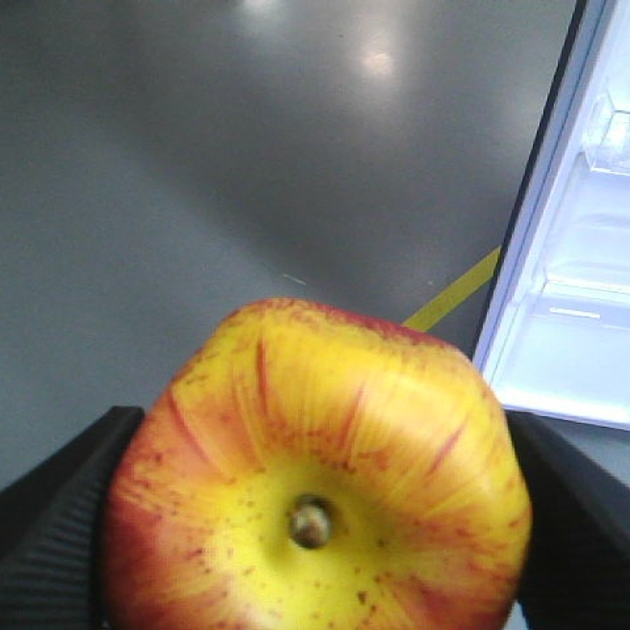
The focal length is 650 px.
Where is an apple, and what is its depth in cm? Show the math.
Pixel: (313, 419)
Edge pixels: (121, 463), (517, 463)
Size in pixels = 517 - 121 = 396 px
Actual size ~ 6.0 cm
Distance from the camera = focal length * actual size / size in pixels = 650 * 6.0 / 396 = 9.8 cm
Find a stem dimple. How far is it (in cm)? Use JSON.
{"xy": [310, 523], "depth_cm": 9.9}
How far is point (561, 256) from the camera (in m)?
0.98
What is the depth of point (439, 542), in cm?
9.4
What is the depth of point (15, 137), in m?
2.01
